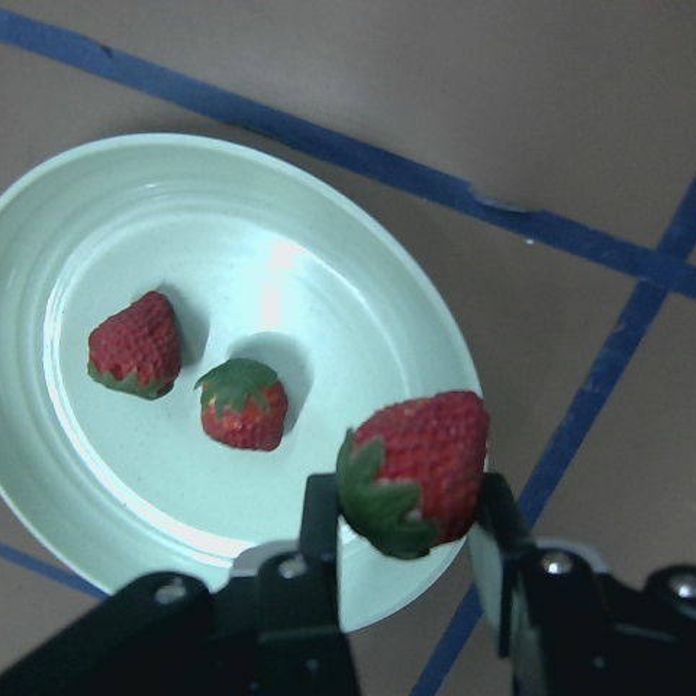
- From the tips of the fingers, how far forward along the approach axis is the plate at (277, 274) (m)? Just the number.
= 0.079
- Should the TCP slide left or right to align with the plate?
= left
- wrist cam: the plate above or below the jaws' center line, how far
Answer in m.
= up 0.047
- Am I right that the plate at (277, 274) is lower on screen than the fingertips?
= no
